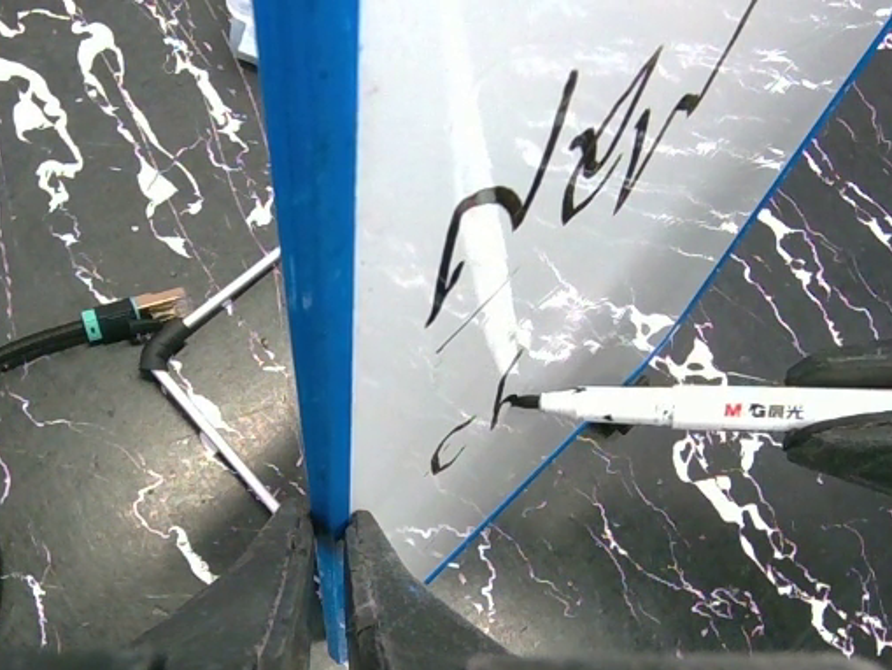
### A person stands in front of the camera, facing it. Which of their hands, right or left, is farther from the metal rod at (163, 376)?
Left

### Placing cropped thumbnails of the white pen at (684, 407) and the metal rod at (163, 376) side by side in their original left-to-right order, which would be at the left end, the white pen at (684, 407) or the metal rod at (163, 376)?
The metal rod

### Which half of the picture (right or left) would you mask so that the white pen at (684, 407) stays visible?
Left

